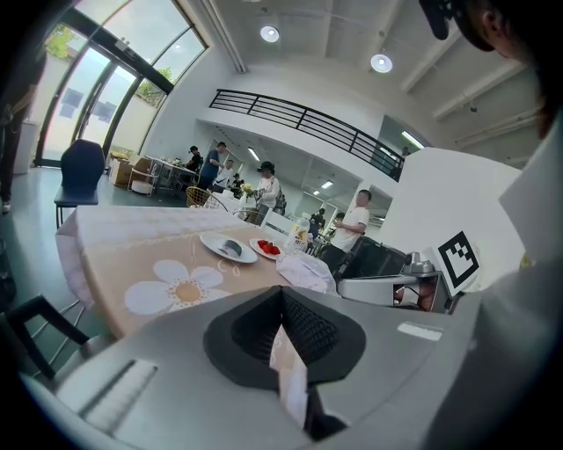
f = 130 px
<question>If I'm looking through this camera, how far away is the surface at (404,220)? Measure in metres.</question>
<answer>2.15 m</answer>
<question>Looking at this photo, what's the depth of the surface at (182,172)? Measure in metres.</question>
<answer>2.58 m</answer>
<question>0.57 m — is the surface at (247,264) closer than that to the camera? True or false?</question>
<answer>true</answer>
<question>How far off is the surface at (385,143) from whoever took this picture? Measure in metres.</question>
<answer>2.95 m</answer>
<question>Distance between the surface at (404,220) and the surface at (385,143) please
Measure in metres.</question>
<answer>2.46 m</answer>
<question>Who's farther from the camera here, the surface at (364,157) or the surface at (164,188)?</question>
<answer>the surface at (364,157)</answer>
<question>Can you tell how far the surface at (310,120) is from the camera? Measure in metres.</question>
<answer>3.03 m</answer>
